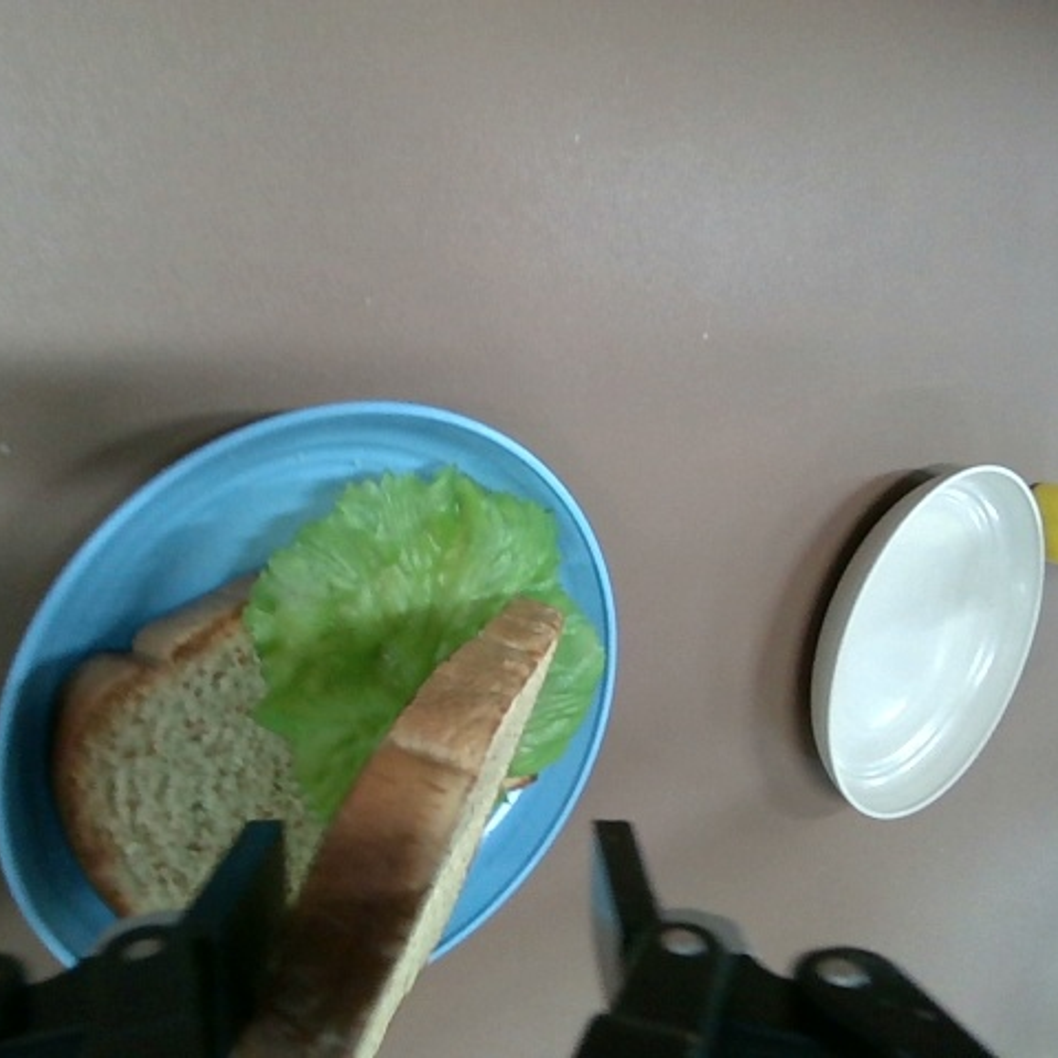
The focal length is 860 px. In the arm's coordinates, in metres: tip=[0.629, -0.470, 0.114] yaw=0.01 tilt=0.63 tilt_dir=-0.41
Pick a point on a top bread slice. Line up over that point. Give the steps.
Top bread slice: at (408, 851)
Spot straight below the gripper: (267, 674)
Error right in the image ≈ -0.014 m, ignoring height (the point only appears right of the landing spot because of the viewpoint)
Error up in the image ≈ 0.020 m, ignoring height (the point only appears below the landing spot because of the viewpoint)
Image right, in the arm's axes = (cos(yaw), sin(yaw)) = (cos(0.01), sin(0.01)) = (1.000, 0.010)
Image up, in the arm's axes = (-sin(yaw), cos(yaw)) = (-0.010, 1.000)
Move = error right · image right + error up · image up = -0.014 · (1.000, 0.010) + 0.020 · (-0.010, 1.000) = (-0.014, 0.020) m
New position = tip + move = (0.629, -0.470) + (-0.014, 0.020) = (0.615, -0.450) m
Length of the move = √((-0.014)² + 0.020²) = 0.024 m
Already lined up (within 0.02 m)? 0.024 ≥ 0.02, so no
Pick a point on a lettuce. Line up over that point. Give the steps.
Lettuce: at (386, 629)
Spot straight below the gripper: (267, 674)
Error right in the image ≈ 0.036 m
Error up in the image ≈ 0.006 m
Image right, in the arm's axes = (cos(yaw), sin(yaw)) = (cos(0.01), sin(0.01)) = (1.000, 0.010)
Image up, in the arm's axes = (-sin(yaw), cos(yaw)) = (-0.010, 1.000)
Move = error right · image right + error up · image up = 0.036 · (1.000, 0.010) + 0.006 · (-0.010, 1.000) = (0.036, 0.006) m
New position = tip + move = (0.629, -0.470) + (0.036, 0.006) = (0.665, -0.464) m
Length of the move = √(0.036² + 0.006²) = 0.036 m
Already lined up (within 0.02 m)? 0.036 ≥ 0.02, so no
